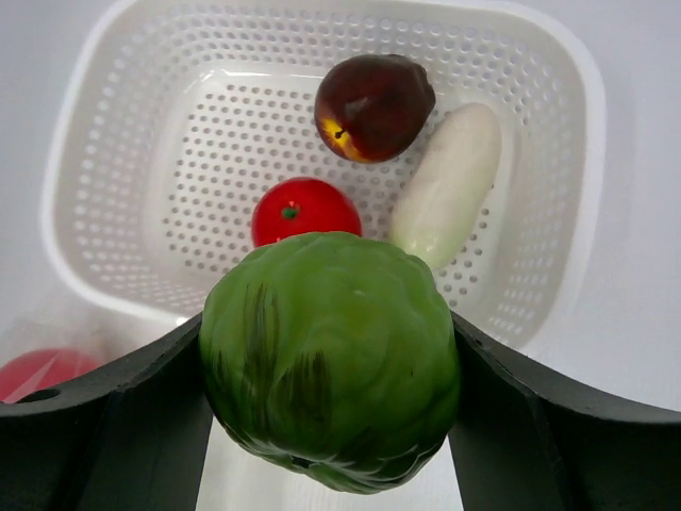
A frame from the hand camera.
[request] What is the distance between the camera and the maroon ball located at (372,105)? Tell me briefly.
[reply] About 27.4 cm.
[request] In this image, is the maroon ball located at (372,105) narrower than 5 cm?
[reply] no
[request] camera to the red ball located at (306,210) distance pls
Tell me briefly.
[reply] 27.3 cm, roughly.
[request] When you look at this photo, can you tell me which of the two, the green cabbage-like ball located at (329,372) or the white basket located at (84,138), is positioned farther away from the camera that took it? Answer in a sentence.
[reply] I think the white basket.
